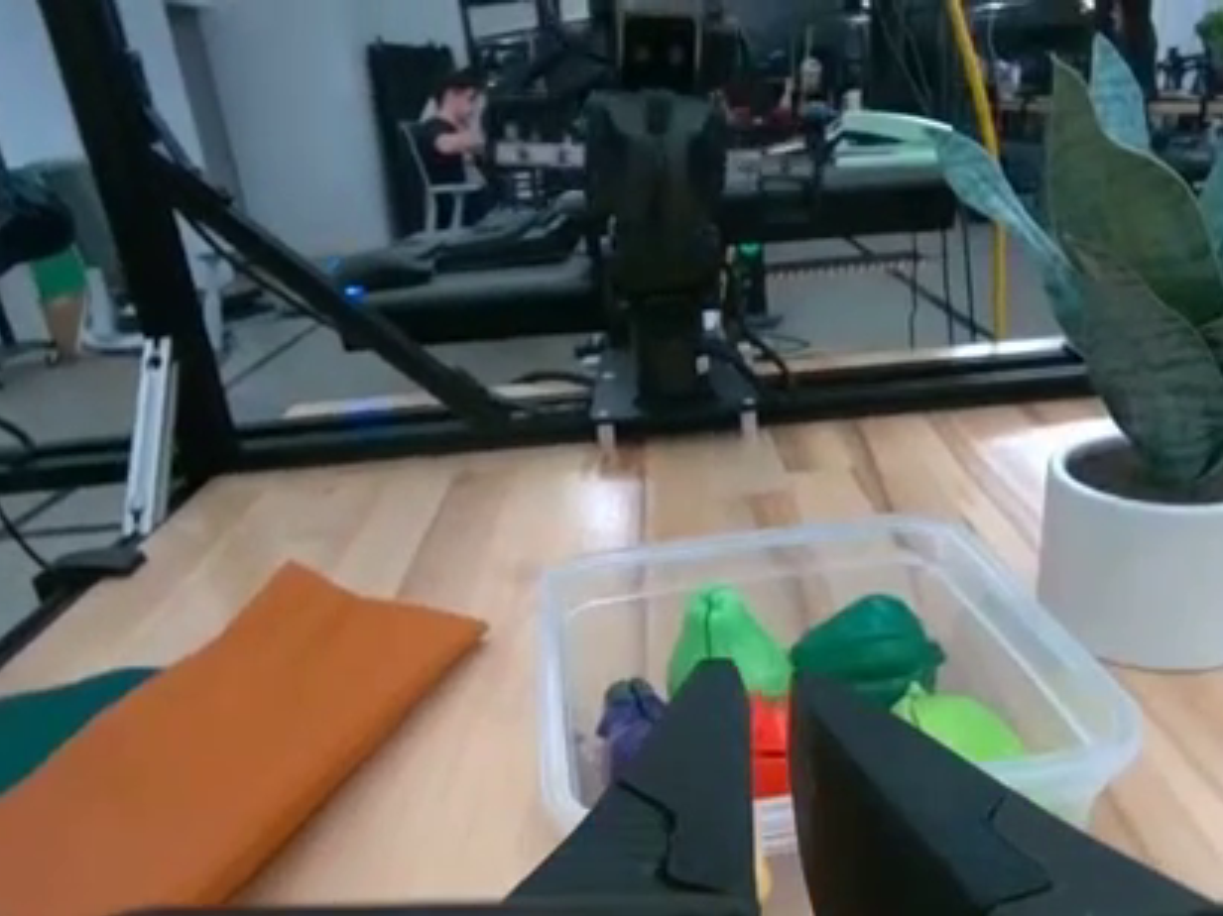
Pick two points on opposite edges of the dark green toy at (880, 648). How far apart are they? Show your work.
True span ≈ 4.5 cm
Endpoints: (823, 624), (935, 672)
Span in the image = √((935 - 823)² + (672 - 624)²) = 122 px
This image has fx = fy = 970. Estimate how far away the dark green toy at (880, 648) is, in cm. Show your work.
Distance = focal length · true span / span in the image = 970 · 4.5 / 122 = 35.8 cm
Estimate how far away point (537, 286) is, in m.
1.054
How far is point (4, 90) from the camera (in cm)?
390.4
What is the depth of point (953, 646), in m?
0.359
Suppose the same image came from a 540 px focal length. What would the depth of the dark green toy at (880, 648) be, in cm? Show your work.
Distance = focal length · true span / span in the image = 540 · 4.5 / 122 = 19.9 cm
